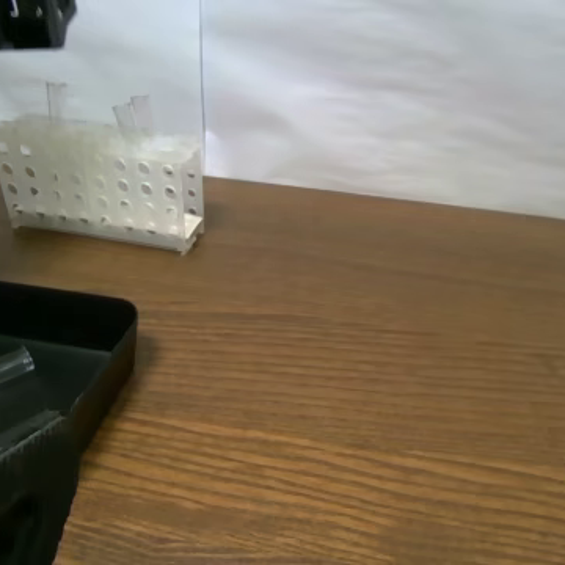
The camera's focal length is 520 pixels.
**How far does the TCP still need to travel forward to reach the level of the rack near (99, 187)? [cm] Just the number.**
37.9

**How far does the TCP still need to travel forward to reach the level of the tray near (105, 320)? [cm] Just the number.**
21.9

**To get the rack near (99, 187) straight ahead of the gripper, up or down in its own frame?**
down

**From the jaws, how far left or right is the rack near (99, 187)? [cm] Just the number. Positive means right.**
-21.1

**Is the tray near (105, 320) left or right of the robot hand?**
left

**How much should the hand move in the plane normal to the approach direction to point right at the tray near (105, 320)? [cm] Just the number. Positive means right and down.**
-15.1, 11.0

